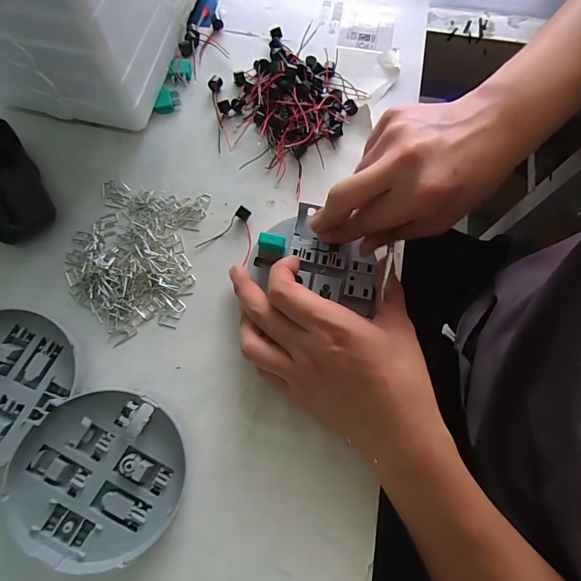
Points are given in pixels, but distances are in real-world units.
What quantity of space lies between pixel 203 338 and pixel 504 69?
0.944 feet

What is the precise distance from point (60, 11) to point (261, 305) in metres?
0.231

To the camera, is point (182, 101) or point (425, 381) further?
point (182, 101)

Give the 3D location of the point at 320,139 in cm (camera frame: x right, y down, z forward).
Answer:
(2.8, -13.9, 33.5)

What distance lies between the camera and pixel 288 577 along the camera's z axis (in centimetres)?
23.7

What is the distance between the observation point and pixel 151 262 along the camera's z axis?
29.4cm

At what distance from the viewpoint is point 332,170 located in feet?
1.076

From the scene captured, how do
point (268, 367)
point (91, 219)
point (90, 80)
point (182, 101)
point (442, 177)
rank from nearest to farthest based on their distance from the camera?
point (442, 177), point (268, 367), point (90, 80), point (91, 219), point (182, 101)

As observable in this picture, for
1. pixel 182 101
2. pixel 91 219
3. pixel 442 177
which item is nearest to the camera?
pixel 442 177

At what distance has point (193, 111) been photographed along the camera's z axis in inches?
13.60

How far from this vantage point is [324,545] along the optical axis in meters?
0.242

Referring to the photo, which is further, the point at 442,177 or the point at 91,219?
the point at 91,219

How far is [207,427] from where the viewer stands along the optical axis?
0.261 meters

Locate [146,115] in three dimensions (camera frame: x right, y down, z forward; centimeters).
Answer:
(-13.0, -15.7, 32.7)

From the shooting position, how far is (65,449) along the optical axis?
0.780ft

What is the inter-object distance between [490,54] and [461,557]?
0.462 metres

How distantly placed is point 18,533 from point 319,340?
0.710 feet

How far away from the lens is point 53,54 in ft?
0.869

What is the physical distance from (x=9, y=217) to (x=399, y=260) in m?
0.324

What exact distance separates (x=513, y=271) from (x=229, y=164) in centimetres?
33.8

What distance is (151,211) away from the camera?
31.3 centimetres

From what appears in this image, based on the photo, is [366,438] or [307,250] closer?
[366,438]

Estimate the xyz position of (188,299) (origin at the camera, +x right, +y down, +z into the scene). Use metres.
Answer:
(-0.082, 0.008, 0.292)
